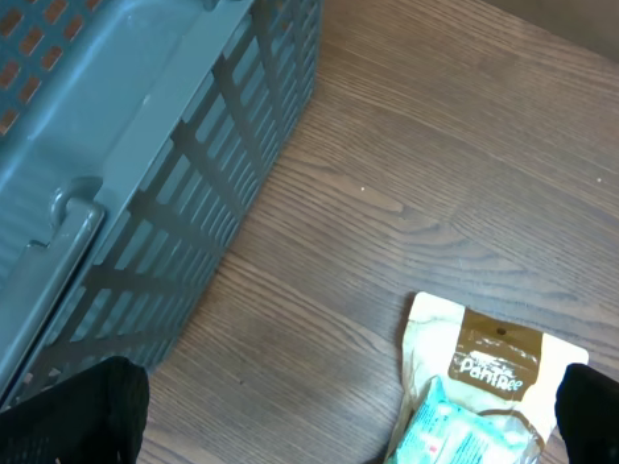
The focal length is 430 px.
The distance separating the surface at (364,385) and the surface at (15,129) is roughly 0.408 m.
In the real scene, the surface at (247,57) and the surface at (459,303) are separated by 0.286 m, point to point.
The surface at (364,385) and the surface at (512,20) differ in depth, and the closer of them is the surface at (364,385).
